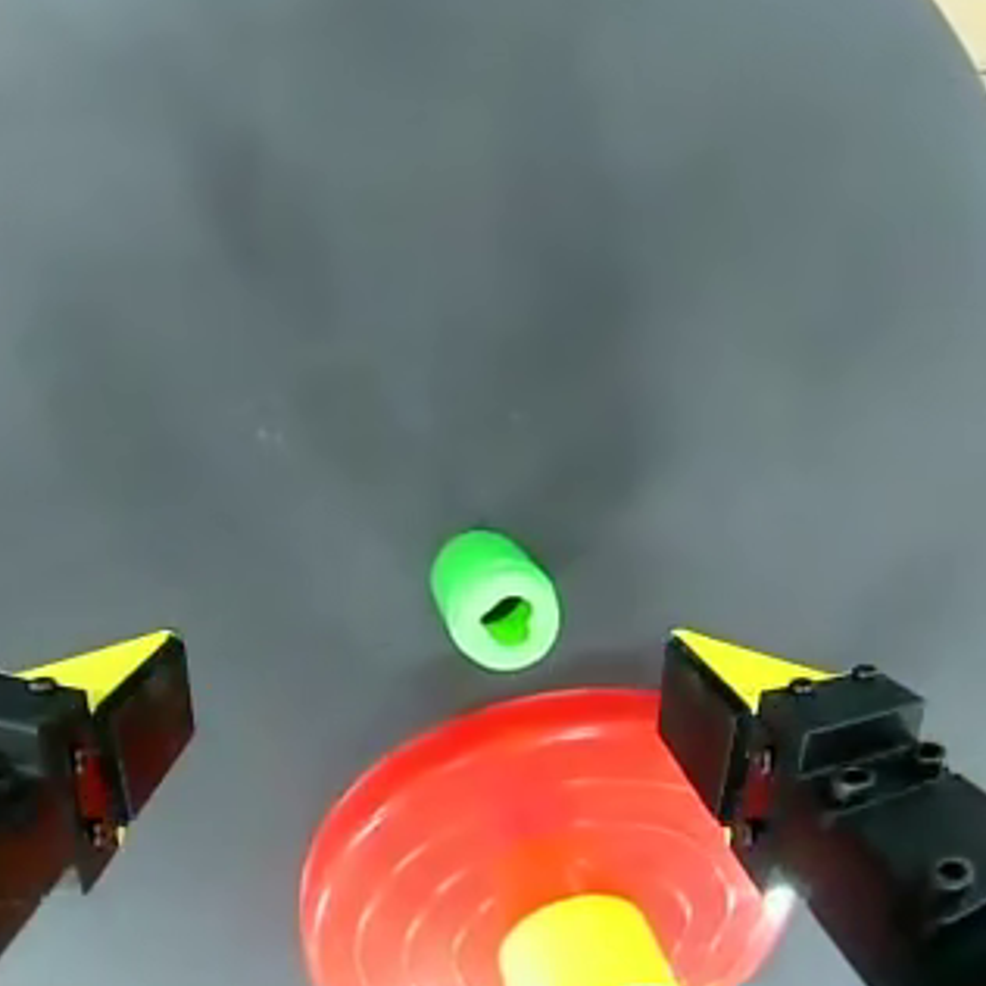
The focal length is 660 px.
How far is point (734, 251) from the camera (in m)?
0.195
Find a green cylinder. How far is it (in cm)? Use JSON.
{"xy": [491, 591], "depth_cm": 13.2}
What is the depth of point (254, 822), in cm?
17.3
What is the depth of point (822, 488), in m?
0.190
